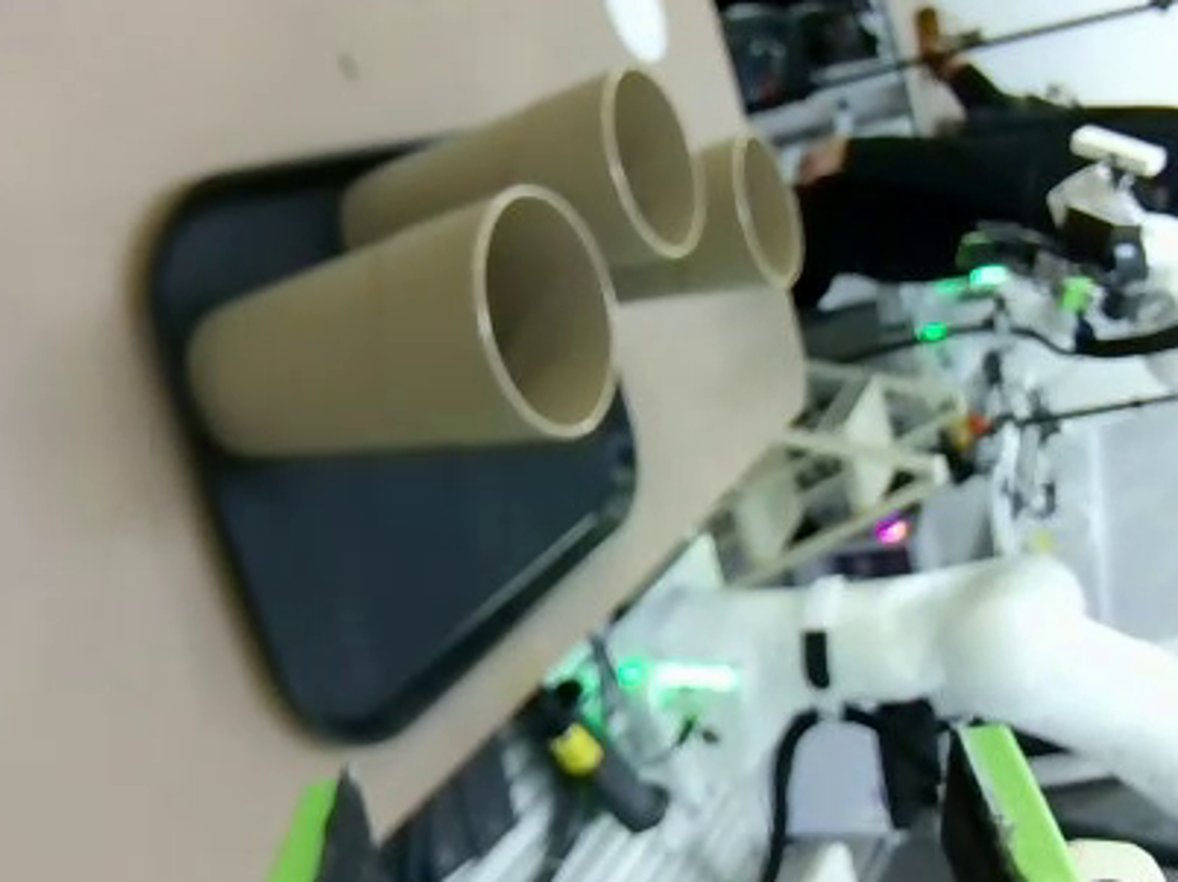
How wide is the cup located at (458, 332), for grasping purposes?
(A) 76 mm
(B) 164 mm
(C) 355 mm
A

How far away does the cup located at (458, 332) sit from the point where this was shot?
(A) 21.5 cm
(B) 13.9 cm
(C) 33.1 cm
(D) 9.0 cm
C

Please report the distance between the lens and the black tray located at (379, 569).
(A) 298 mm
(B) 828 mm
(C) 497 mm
C

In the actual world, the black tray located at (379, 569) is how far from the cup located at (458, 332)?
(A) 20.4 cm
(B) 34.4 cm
A

